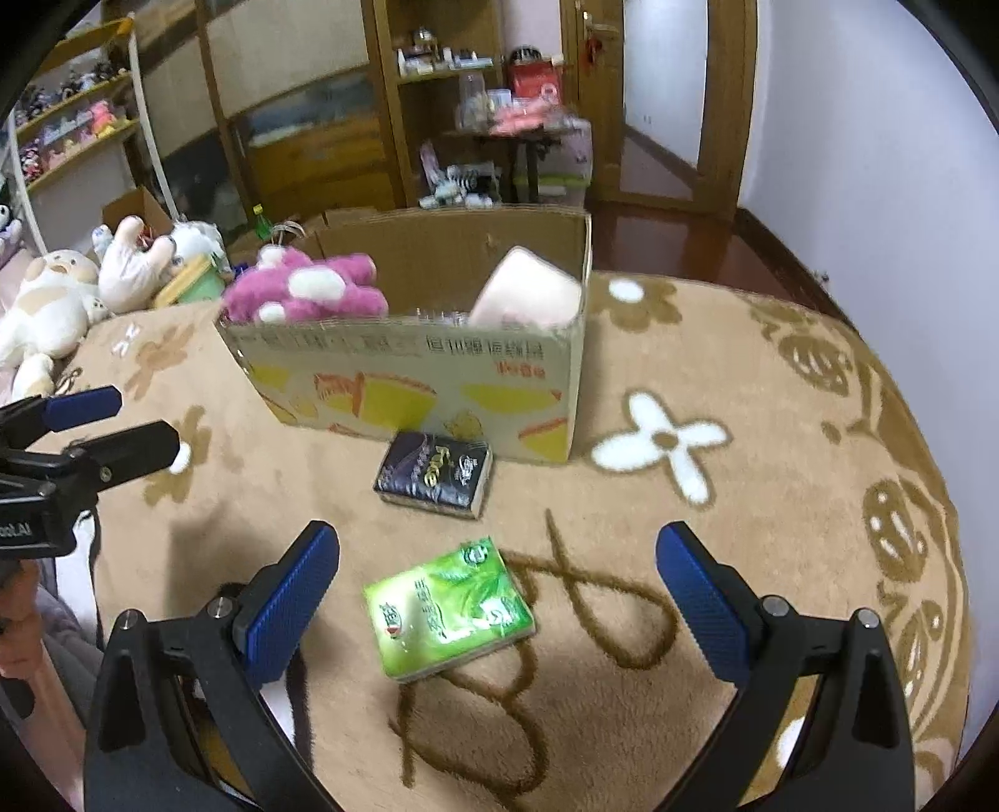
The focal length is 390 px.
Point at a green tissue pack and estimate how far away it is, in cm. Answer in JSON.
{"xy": [449, 608], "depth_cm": 16.1}
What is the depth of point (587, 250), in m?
0.202
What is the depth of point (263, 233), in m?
0.999
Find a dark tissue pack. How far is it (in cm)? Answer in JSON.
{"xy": [433, 475], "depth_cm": 22.4}
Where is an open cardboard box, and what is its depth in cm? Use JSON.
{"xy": [436, 381], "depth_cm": 20.5}
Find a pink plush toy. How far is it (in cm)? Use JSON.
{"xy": [306, 290], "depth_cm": 22.3}
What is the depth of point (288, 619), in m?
0.071
